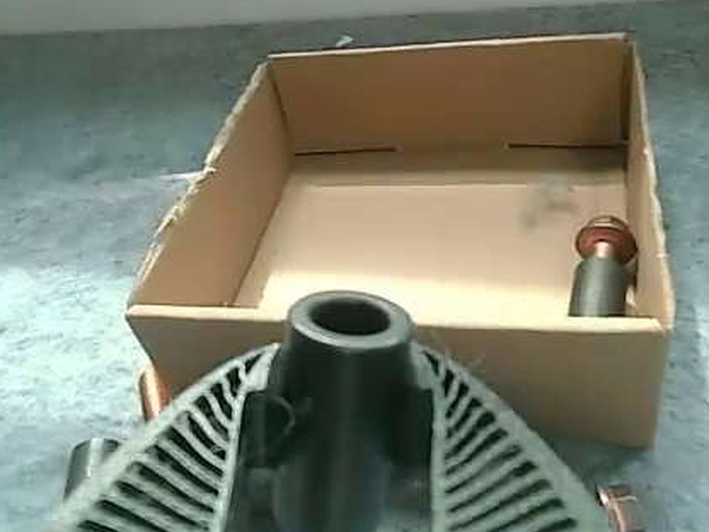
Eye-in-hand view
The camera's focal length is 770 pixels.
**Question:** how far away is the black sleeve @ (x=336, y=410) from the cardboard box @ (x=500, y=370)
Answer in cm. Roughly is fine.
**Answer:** 11cm

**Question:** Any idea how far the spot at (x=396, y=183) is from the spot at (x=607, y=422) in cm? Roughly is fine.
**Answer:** The distance is about 15cm.

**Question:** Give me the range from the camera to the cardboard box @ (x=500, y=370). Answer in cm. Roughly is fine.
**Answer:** Its depth is about 21cm.

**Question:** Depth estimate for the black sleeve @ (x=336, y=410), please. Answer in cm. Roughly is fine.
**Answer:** Approximately 11cm.

